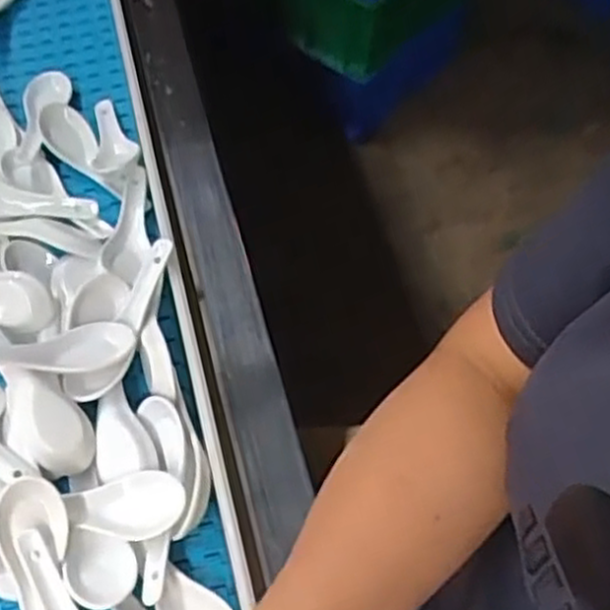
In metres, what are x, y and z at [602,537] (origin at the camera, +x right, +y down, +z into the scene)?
(0.100, 0.080, 0.277)

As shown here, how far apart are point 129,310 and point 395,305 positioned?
3.747ft

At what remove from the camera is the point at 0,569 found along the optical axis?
0.42m

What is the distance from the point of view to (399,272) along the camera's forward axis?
1.66m

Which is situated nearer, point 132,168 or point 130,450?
point 130,450

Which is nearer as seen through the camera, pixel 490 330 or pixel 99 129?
pixel 490 330

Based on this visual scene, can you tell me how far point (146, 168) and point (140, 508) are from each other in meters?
0.28

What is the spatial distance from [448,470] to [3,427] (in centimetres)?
27.8

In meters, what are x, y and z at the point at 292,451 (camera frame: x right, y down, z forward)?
(-0.009, 0.091, 0.480)

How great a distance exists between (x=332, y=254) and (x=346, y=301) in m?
0.10

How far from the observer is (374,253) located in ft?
5.40

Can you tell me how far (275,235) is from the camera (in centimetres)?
153.7

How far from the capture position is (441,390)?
0.38 metres

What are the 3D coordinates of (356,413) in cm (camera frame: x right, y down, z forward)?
(9.5, 21.2, 152.7)

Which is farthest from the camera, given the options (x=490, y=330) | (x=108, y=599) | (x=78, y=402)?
(x=78, y=402)

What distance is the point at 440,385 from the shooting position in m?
0.38

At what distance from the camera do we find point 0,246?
545 millimetres

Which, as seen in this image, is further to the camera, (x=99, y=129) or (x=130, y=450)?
(x=99, y=129)

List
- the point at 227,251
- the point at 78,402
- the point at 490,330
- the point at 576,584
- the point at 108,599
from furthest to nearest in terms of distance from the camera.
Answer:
the point at 227,251
the point at 78,402
the point at 108,599
the point at 490,330
the point at 576,584

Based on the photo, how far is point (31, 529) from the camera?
16.57 inches

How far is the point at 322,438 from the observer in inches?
24.62

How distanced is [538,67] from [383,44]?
0.45m

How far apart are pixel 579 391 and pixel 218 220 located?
0.35 meters
